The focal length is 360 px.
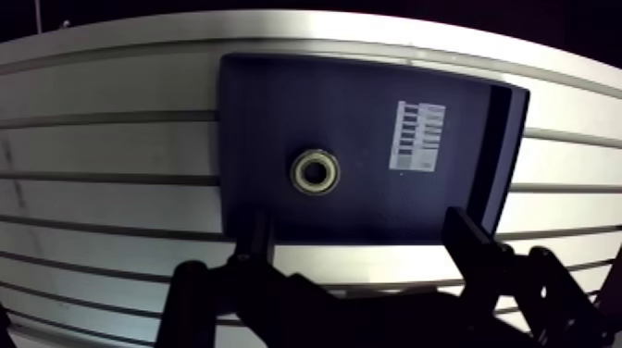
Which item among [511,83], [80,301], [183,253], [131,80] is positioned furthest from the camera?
[80,301]

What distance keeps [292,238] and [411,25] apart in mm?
177

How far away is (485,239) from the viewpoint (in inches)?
5.27

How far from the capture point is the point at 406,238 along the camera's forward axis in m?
0.262

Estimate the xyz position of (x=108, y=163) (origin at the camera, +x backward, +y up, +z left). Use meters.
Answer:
(-0.256, 0.011, 0.151)

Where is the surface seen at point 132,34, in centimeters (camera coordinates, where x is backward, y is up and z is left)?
(-21.9, 10.2, 11.7)

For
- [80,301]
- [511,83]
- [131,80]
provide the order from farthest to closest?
1. [80,301]
2. [131,80]
3. [511,83]

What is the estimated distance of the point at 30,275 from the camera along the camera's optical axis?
12.06 inches

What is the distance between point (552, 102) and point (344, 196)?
0.640ft

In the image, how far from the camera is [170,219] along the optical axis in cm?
27.5

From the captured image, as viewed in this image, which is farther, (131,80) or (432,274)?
(432,274)

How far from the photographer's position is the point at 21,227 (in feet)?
0.925

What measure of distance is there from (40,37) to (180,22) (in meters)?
0.127

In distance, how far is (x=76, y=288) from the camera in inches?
12.17

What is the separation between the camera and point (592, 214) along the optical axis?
0.278 m

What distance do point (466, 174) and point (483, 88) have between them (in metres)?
0.068

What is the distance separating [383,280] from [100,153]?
0.863 ft

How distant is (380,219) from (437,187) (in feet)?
0.166

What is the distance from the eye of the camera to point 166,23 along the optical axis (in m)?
0.217

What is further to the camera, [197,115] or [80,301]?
[80,301]

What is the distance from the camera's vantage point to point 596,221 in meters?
0.281

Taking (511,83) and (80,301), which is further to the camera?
(80,301)

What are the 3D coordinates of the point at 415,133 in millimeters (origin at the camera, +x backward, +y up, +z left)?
(-241, 31, -83)
